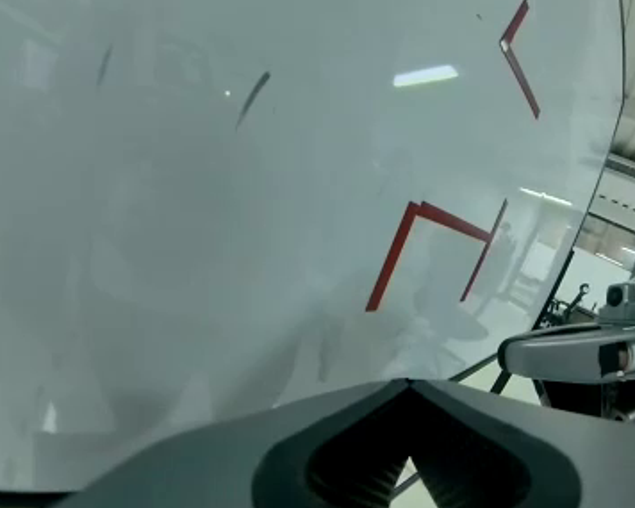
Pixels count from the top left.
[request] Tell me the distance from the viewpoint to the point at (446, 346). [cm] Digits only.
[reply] 29
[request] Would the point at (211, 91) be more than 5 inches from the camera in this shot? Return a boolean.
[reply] false
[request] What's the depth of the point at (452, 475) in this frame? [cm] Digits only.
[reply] 6
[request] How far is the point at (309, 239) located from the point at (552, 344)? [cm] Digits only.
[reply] 16
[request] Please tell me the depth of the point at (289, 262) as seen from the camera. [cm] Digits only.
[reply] 14
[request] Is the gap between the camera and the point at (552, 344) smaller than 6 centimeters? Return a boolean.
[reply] false
